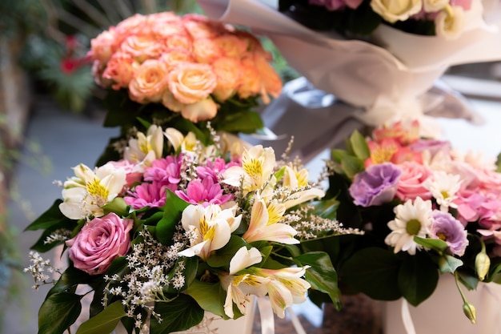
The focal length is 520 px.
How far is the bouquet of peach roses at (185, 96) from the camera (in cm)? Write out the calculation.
Opposite edges: (97, 82), (282, 84)
Real span ≈ 25.2 cm
Span in pixels = √((282 − 97)² + (84 − 82)²) = 185 px
Depth = focal length × real span ÷ span in pixels = 520 × 25.2 ÷ 185 = 70.8 cm
